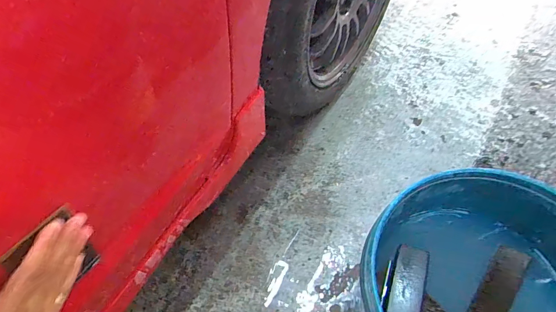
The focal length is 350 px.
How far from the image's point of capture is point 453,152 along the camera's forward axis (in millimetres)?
902

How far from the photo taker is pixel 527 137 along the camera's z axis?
926 millimetres

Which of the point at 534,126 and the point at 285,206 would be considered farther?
the point at 534,126

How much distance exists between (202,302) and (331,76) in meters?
0.62

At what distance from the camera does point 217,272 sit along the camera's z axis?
0.74m

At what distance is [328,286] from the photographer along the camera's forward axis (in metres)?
0.72

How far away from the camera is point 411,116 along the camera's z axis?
95.6cm

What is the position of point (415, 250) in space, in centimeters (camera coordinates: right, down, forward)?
(20.8, 14.4, 53.5)

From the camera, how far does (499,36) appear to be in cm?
114.4

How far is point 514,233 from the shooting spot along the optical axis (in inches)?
20.89

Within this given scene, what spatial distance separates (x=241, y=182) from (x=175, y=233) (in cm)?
30.5

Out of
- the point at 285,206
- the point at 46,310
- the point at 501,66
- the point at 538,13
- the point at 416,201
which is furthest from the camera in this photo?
the point at 538,13

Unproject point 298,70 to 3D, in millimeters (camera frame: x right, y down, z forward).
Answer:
(39, -164, 692)

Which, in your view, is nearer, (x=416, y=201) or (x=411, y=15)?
(x=416, y=201)

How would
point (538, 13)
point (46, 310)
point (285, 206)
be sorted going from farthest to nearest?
point (538, 13)
point (285, 206)
point (46, 310)

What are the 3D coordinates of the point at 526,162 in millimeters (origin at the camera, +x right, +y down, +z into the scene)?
(605, 19, 885)

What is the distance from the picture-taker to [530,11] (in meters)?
1.21

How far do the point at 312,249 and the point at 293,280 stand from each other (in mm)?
77

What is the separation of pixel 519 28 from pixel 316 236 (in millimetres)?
969

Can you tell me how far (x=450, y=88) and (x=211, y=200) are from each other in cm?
76.1

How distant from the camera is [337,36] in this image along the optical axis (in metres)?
0.82

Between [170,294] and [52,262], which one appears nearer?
[52,262]

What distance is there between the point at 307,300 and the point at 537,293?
38.5cm
